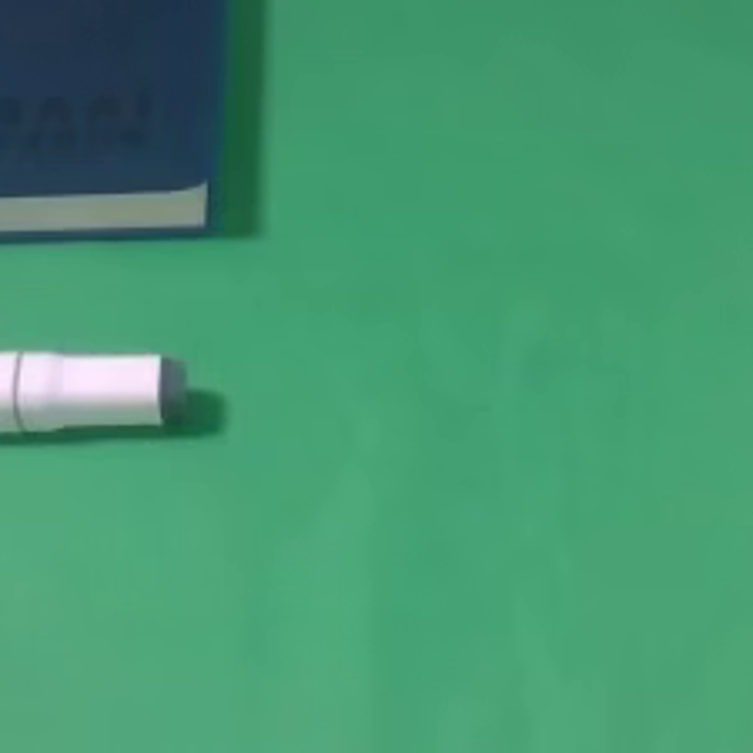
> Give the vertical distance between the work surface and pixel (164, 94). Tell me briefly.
Pixel (164, 94) is 1.7 centimetres above the work surface.
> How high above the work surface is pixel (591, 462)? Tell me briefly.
Relative to the work surface, the height of pixel (591, 462) is 0.0 centimetres.
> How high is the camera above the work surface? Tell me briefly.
The lens's height over the work surface is 35.7 centimetres.
